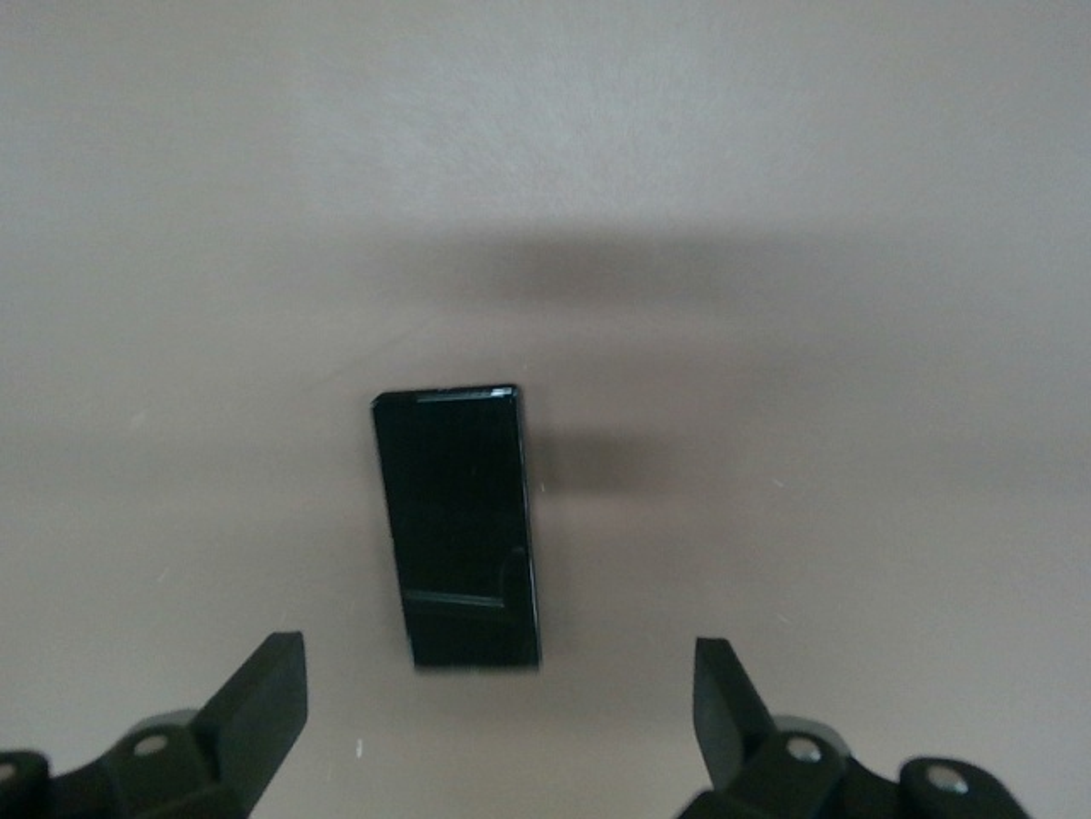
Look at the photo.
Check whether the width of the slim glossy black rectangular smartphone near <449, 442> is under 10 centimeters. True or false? true
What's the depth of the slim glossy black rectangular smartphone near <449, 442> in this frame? 12.4 inches
